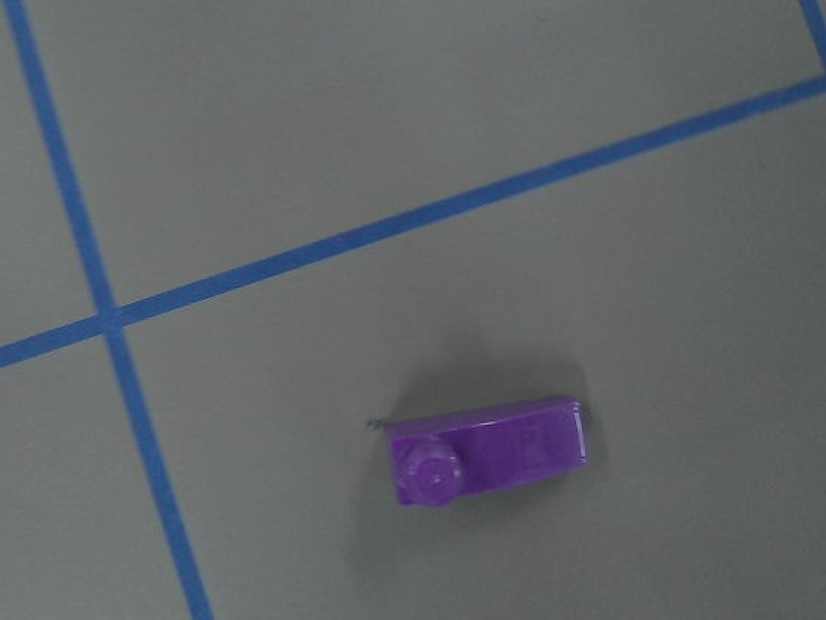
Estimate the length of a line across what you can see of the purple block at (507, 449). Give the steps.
Physical size ≈ 9.4 cm
Endpoints: (391, 467), (585, 438)
Size in pixels = √((585 - 391)² + (467 - 438)²) = 196 px
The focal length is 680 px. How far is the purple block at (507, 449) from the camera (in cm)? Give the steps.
Distance = focal length · physical size / size in pixels = 680 · 9.4 / 196 = 32.6 cm
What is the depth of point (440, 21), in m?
0.35
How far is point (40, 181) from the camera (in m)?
0.34
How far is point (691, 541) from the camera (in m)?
0.34
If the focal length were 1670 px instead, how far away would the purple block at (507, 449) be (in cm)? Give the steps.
Distance = focal length · physical size / size in pixels = 1670 · 9.4 / 196 = 80.1 cm
